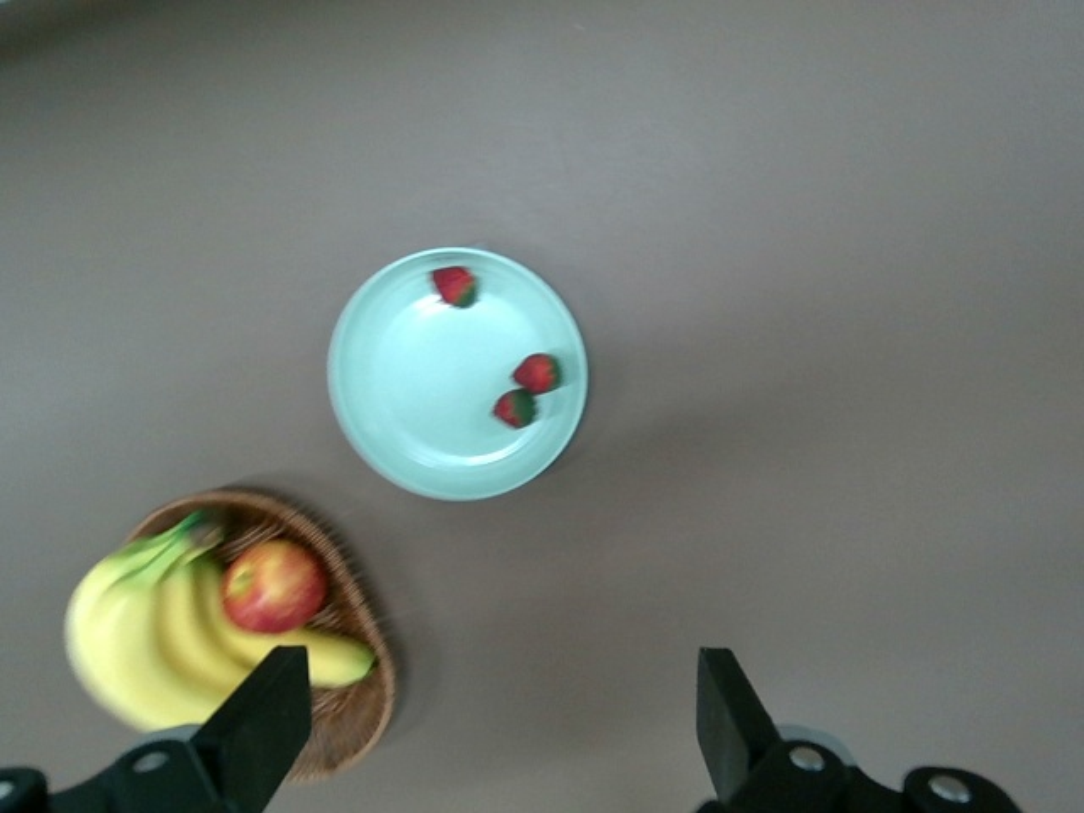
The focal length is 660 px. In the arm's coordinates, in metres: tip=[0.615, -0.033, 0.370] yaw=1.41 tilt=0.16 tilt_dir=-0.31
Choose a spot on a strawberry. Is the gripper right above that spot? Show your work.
Strawberry: at (536, 373)
Spot straight below the gripper: (544, 383)
Offset right in the image ≈ -0.006 m
Offset up in the image ≈ 0.008 m
Image right, in the arm's axes = (cos(yaw), sin(yaw)) = (cos(1.41), sin(1.41)) = (0.160, 0.987)
Image up, in the arm's axes = (-sin(yaw), cos(yaw)) = (-0.987, 0.160)
Move = offset right · image right + offset up · image up = -0.006 · (0.160, 0.987) + 0.008 · (-0.987, 0.160) = (-0.009, -0.005) m
New position = tip + move = (0.615, -0.033) + (-0.009, -0.005) = (0.606, -0.038) m
Length of the move = √((-0.009)² + (-0.005)²) = 0.010 m
Lined up (within 0.02 m)? 0.010 < 0.02, so yes
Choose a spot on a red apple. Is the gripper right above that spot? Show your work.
Red apple: at (276, 583)
Spot straight below the gripper: (544, 383)
Offset right in the image ≈ -0.211 m
Offset up in the image ≈ -0.150 m
Image right, in the arm's axes = (cos(yaw), sin(yaw)) = (cos(1.41), sin(1.41)) = (0.160, 0.987)
Image up, in the arm's axes = (-sin(yaw), cos(yaw)) = (-0.987, 0.160)
Move = offset right · image right + offset up · image up = -0.211 · (0.160, 0.987) + (-0.150) · (-0.987, 0.160) = (0.114, -0.232) m
New position = tip + move = (0.615, -0.033) + (0.114, -0.232) = (0.729, -0.265) m
Length of the move = √(0.114² + (-0.232)²) = 0.258 m
Lined up (within 0.02 m)? 0.258 ≥ 0.02, so no
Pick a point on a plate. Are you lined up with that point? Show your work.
Plate: at (419, 368)
Spot straight below the gripper: (544, 383)
Offset right in the image ≈ -0.100 m
Offset up in the image ≈ 0.009 m
Image right, in the arm's axes = (cos(yaw), sin(yaw)) = (cos(1.41), sin(1.41)) = (0.160, 0.987)
Image up, in the arm's axes = (-sin(yaw), cos(yaw)) = (-0.987, 0.160)
Move = offset right · image right + offset up · image up = -0.100 · (0.160, 0.987) + 0.009 · (-0.987, 0.160) = (-0.025, -0.097) m
New position = tip + move = (0.615, -0.033) + (-0.025, -0.097) = (0.590, -0.130) m
Length of the move = √((-0.025)² + (-0.097)²) = 0.100 m
Lined up (within 0.02 m)? 0.100 ≥ 0.02, so no
